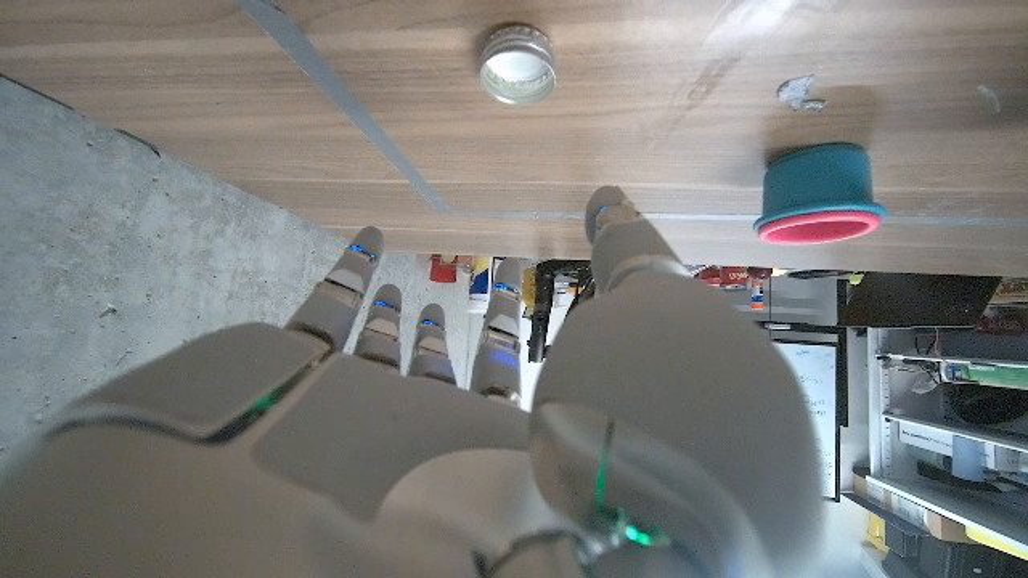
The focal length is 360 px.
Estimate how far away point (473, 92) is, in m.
0.216
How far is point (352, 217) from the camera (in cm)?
49.4
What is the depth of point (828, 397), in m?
1.857
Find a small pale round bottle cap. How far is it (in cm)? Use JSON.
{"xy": [519, 65], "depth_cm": 17.7}
